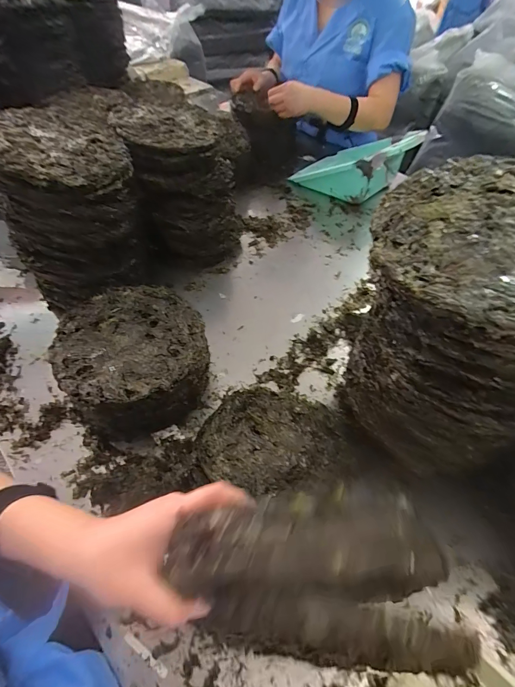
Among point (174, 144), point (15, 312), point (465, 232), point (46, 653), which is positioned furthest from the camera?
point (15, 312)

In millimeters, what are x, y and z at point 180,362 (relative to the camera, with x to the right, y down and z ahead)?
(-103, 26, 461)

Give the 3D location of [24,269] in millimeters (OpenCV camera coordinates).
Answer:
(-501, -159, 743)

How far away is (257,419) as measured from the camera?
1.588 ft

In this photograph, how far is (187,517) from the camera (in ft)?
0.777

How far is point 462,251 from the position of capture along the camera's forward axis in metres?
0.266

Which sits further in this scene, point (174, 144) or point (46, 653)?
point (174, 144)

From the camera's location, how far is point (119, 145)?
0.568m

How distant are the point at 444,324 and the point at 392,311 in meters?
0.047

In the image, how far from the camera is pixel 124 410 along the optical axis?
17.18 inches

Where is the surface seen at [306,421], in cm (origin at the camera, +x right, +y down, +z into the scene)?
(6.9, 10.9, 48.3)

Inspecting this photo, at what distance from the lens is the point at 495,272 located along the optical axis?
25.2 centimetres

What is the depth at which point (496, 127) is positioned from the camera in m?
1.251

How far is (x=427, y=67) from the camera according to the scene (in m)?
1.479

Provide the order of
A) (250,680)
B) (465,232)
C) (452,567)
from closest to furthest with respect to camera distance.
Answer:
(465,232), (250,680), (452,567)

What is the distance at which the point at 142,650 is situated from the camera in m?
0.373

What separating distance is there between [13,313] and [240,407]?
500 mm

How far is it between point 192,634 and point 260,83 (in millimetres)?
1317

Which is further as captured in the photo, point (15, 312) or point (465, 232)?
point (15, 312)

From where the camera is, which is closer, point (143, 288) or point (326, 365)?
point (143, 288)

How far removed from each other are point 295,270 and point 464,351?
1.731 ft

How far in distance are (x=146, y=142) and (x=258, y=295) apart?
0.333 m

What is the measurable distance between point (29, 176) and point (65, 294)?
0.708 feet
